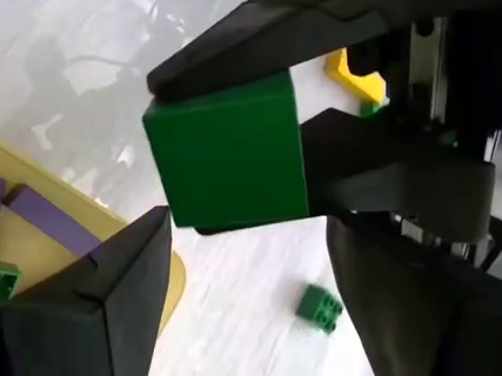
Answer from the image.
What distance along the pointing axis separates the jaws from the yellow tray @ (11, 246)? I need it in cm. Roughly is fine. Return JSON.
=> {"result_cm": 9}
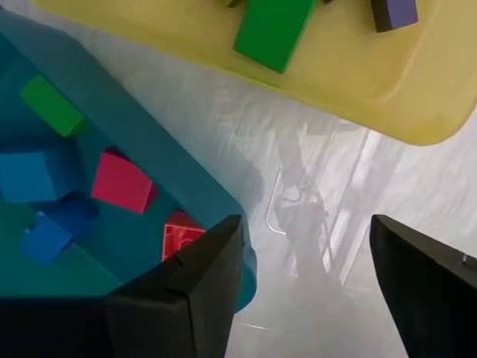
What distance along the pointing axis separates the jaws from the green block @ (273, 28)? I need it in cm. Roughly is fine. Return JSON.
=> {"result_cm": 9}
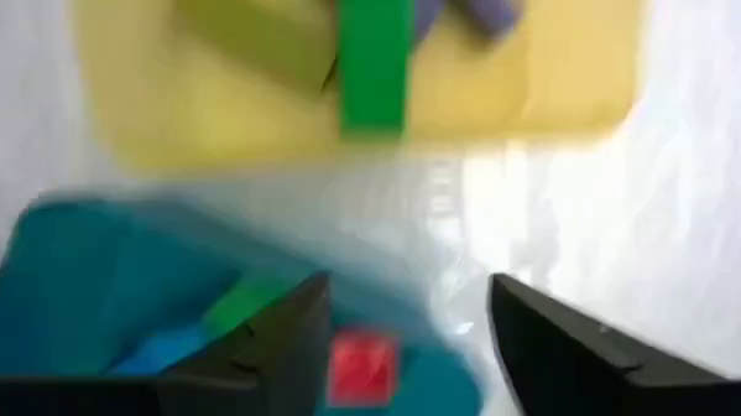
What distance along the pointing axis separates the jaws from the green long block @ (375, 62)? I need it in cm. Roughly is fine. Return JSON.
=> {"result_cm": 9}
